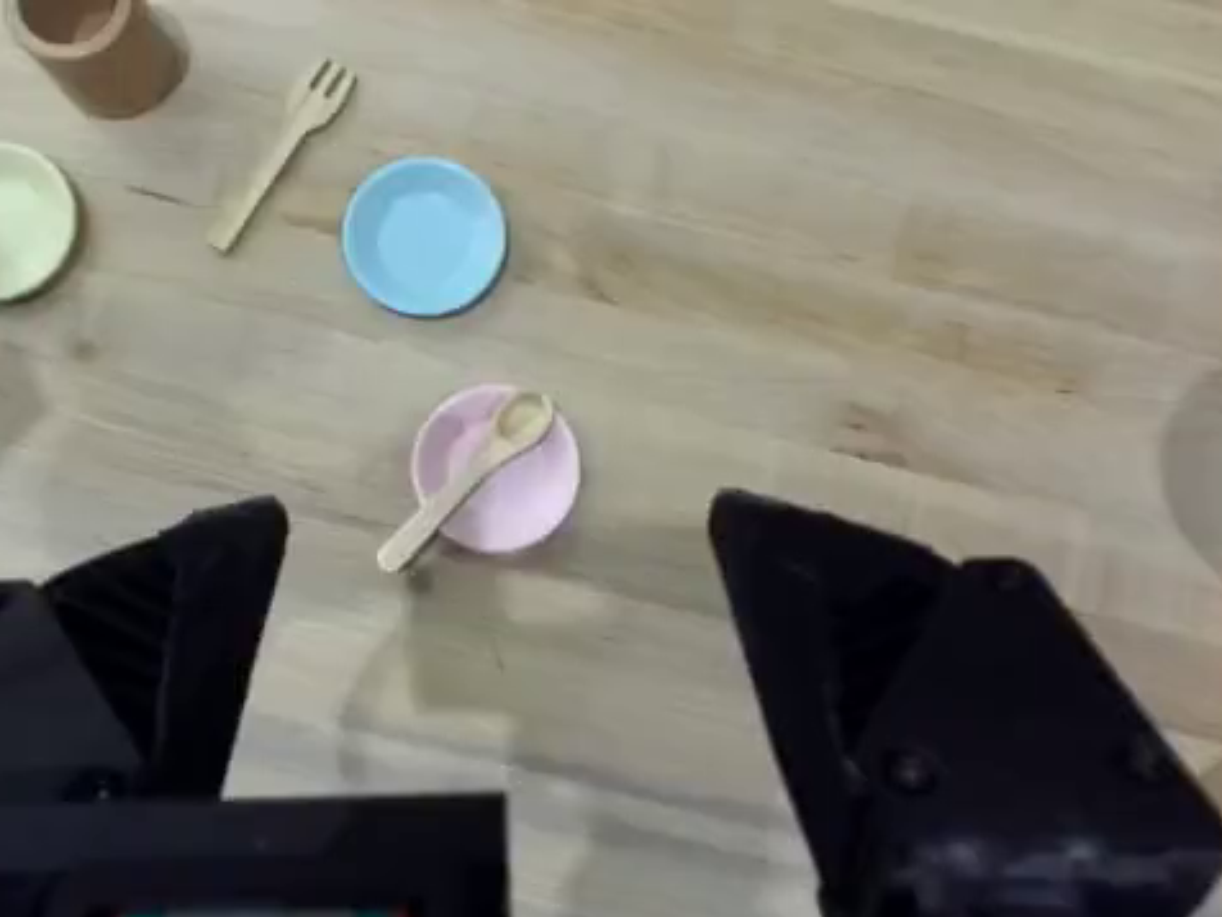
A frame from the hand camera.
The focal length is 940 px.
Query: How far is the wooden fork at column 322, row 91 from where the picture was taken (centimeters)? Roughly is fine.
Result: 47 cm
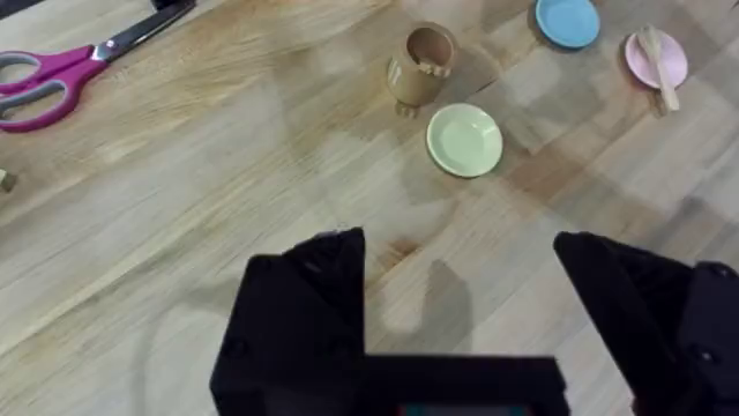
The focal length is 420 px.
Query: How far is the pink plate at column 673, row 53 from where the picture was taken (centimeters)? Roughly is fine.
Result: 50 cm
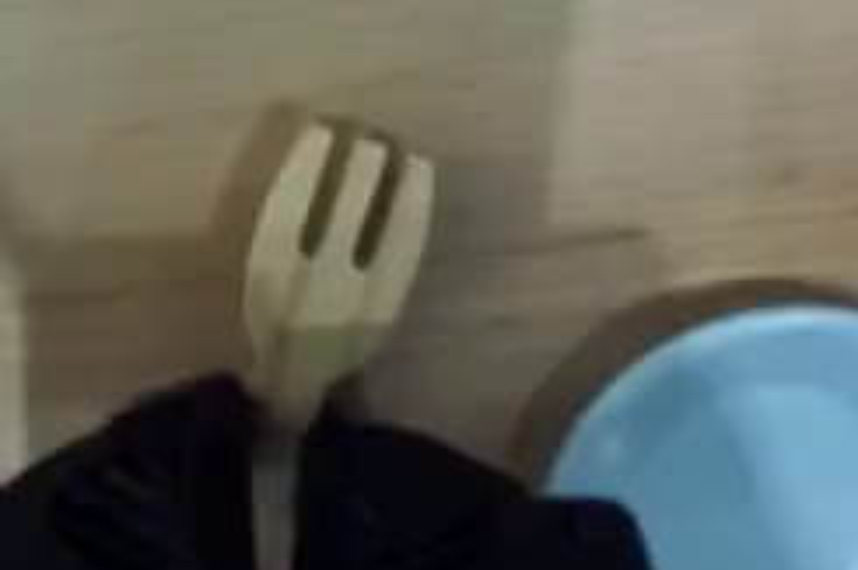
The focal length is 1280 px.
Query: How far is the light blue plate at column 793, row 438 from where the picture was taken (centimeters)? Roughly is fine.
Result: 21 cm
